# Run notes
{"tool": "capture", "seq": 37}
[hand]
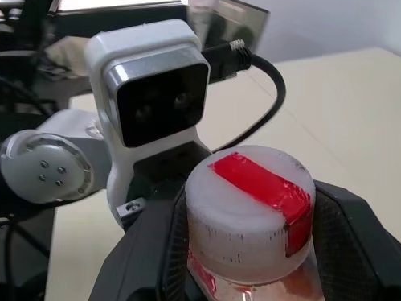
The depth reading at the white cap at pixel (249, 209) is 8.2 centimetres.
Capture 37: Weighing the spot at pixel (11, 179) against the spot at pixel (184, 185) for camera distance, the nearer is the spot at pixel (184, 185).
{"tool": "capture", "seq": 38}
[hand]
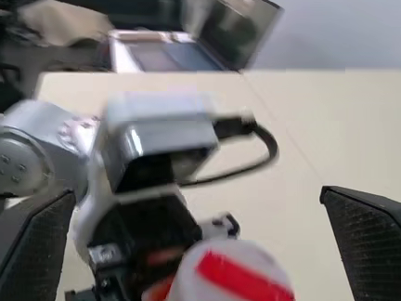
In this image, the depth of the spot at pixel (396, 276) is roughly 7.6 centimetres.
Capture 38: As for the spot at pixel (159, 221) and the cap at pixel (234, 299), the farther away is the spot at pixel (159, 221).
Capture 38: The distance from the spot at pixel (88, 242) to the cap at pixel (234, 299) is 9.8 centimetres.
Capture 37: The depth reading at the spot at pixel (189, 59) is 13.2 centimetres.
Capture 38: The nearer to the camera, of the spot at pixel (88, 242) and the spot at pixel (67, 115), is the spot at pixel (88, 242).
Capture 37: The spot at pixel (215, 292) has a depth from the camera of 10.3 centimetres.
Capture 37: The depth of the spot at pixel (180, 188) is 8.9 centimetres.
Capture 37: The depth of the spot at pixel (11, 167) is 23.8 centimetres.
